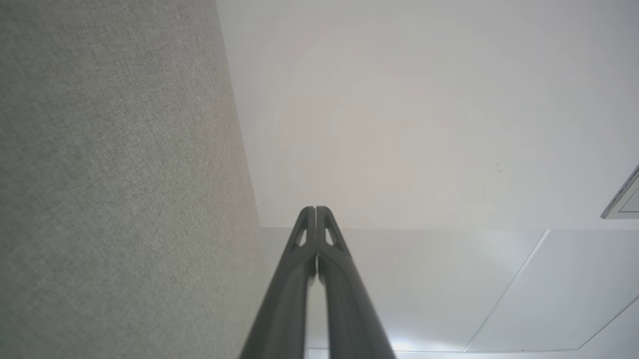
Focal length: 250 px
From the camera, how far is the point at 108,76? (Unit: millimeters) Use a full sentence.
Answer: The range from the camera to the point at 108,76 is 144 millimeters.
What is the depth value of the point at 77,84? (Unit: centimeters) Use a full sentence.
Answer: The point at 77,84 appears at a camera distance of 12.5 centimeters.
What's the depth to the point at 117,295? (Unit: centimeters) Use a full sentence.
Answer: The z-distance from the camera to the point at 117,295 is 15.2 centimeters.
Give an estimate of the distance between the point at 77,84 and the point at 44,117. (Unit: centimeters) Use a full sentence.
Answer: The vector from the point at 77,84 to the point at 44,117 has a length of 2.6 centimeters.
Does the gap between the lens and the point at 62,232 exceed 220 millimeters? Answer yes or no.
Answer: no
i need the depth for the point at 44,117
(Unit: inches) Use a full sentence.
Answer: The point at 44,117 has a depth from the camera of 4.3 inches.
